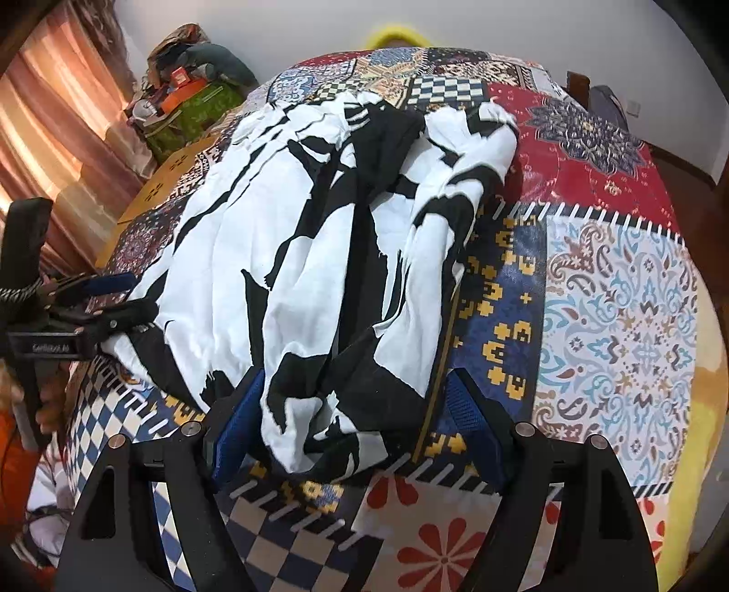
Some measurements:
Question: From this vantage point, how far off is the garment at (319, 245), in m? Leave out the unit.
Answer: 0.132

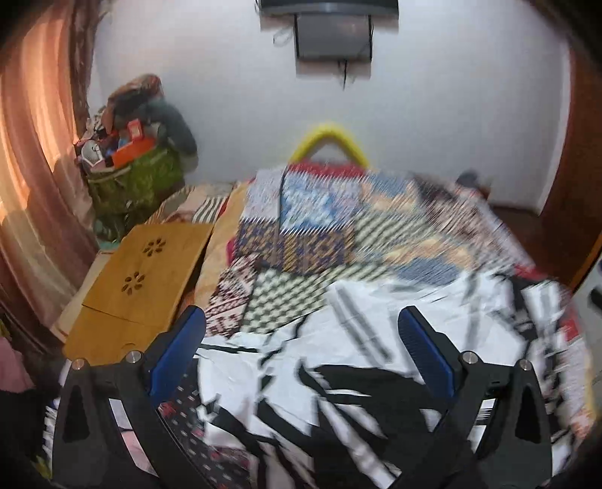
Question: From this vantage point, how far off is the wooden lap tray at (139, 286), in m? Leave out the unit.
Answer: 0.460

